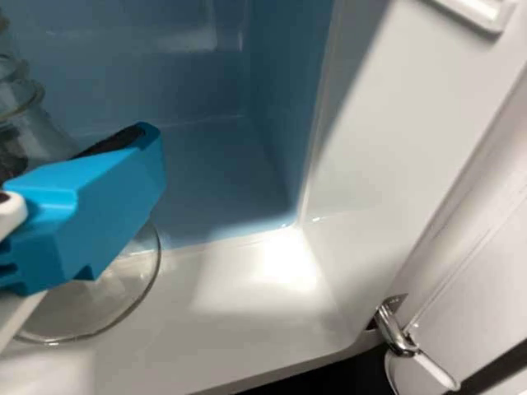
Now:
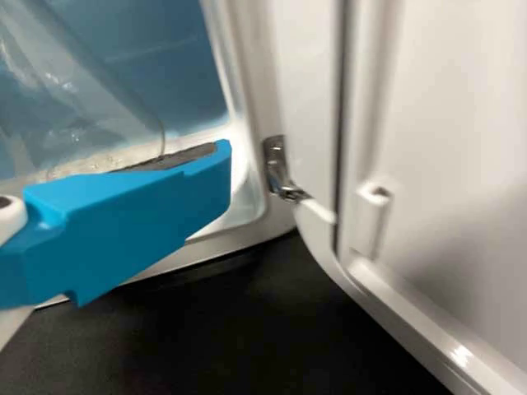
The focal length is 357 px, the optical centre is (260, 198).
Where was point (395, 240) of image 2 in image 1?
out of view
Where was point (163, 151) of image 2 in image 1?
[232, 234]
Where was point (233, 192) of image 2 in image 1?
[313, 301]
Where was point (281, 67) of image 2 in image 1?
[460, 264]
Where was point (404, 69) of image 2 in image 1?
out of view
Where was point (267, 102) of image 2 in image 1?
[416, 271]
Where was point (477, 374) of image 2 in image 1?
out of view
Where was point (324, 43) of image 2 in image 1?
out of view
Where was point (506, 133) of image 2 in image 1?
out of view
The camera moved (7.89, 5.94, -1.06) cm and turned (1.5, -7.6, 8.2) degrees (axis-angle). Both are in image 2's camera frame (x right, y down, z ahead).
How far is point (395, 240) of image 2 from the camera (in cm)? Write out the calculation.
Match in image 1: out of view, so can't triangulate
Estimated depth ≈ 12.9 cm
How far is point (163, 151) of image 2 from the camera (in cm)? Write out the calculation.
Match in image 1: (232, 234)
Lens distortion: small
Without the rotation = (232, 234) rotated by (-1.5, 7.6, -8.2) degrees = (285, 244)
Shift in x = 285 − 163 = 122 px
Pixels from centre = 285 − 260 = 25 px
Depth = (focal length × move right − pixels from centre × move ahead) / shift = (357 × 7.89 − 25 × (-1.06)) / 122 = (2816.73 − (-26.5)) / 122 = 2843.23 / 122 = 23.3 cm
